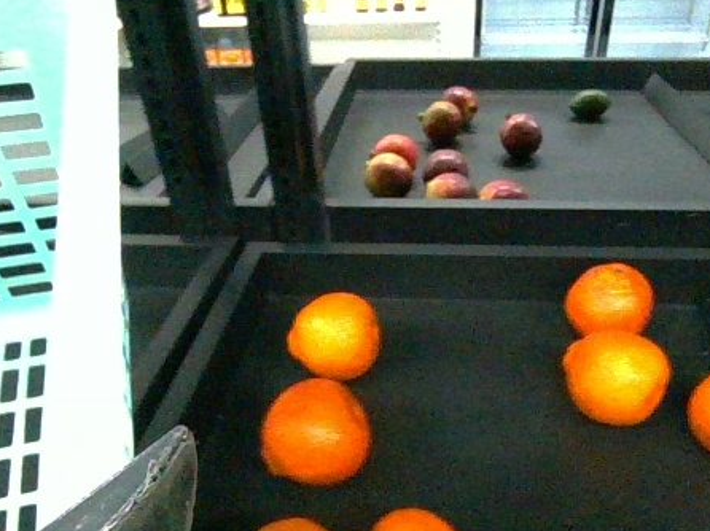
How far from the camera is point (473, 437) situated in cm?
60.6

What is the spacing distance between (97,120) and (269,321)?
53.4 cm

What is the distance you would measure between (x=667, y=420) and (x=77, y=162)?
575 mm

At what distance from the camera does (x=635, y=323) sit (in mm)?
654

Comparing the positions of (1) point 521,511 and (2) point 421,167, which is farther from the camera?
(2) point 421,167

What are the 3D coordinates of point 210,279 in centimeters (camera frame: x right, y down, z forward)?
(-14.1, 1.4, 64.0)

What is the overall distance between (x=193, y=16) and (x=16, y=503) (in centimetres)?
45.5

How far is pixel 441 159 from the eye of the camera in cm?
104.4

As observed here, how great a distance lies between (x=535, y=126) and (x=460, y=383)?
1.859ft

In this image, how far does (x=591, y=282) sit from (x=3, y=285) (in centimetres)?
55.0

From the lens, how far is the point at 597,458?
0.566m

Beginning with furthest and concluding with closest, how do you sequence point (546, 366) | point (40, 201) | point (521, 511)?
point (546, 366) > point (521, 511) > point (40, 201)

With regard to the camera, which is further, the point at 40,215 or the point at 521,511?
the point at 521,511

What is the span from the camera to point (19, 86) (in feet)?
1.074

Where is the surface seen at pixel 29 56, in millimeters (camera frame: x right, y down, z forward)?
(-145, -93, 301)

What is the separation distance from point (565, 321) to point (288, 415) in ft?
1.252

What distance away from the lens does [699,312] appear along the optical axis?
28.94 inches

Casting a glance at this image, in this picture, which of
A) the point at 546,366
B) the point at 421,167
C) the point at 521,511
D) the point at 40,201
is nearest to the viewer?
the point at 40,201

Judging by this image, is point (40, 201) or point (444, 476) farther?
point (444, 476)

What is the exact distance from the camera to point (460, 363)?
701 mm

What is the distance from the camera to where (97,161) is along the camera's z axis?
225 millimetres

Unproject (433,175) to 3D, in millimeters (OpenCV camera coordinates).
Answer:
(128, -144, 1031)

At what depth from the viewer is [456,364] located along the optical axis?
700 mm
